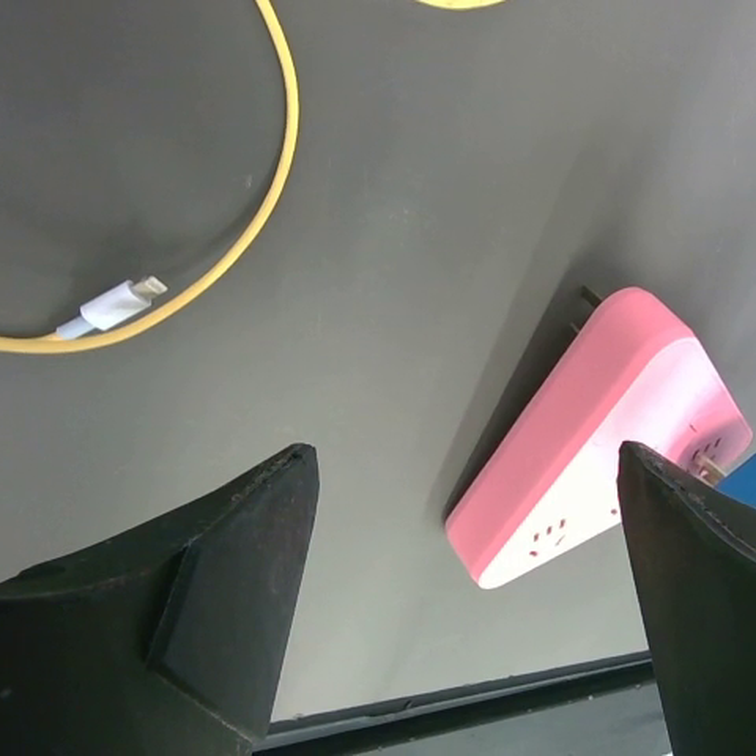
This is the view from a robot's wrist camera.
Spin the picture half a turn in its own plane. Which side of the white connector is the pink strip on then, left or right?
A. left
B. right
A
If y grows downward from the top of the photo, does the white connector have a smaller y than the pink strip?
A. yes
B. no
A
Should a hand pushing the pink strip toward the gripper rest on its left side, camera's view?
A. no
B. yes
A
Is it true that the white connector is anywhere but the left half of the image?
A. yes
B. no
B
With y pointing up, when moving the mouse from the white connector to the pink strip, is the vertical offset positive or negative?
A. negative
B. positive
A
